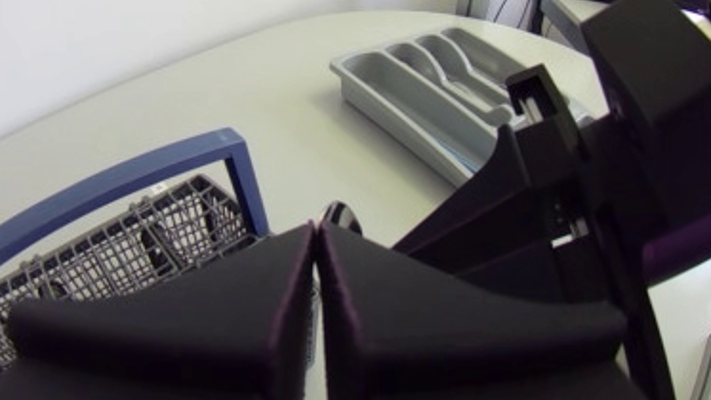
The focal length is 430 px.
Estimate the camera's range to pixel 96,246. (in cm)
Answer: 27.4 centimetres
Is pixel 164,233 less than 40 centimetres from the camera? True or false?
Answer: true
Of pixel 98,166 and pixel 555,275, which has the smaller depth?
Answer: pixel 555,275
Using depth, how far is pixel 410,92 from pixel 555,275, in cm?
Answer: 51.3 centimetres
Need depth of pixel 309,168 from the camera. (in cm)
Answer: 51.6 centimetres
